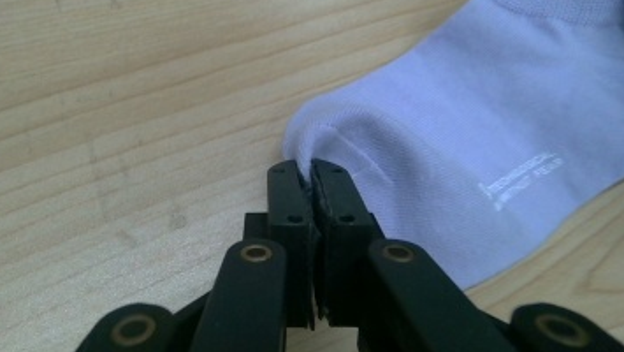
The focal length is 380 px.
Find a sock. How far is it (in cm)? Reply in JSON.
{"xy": [480, 134], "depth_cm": 13.1}
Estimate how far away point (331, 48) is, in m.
0.152
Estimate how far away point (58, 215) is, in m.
0.119
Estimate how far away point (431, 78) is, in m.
0.143
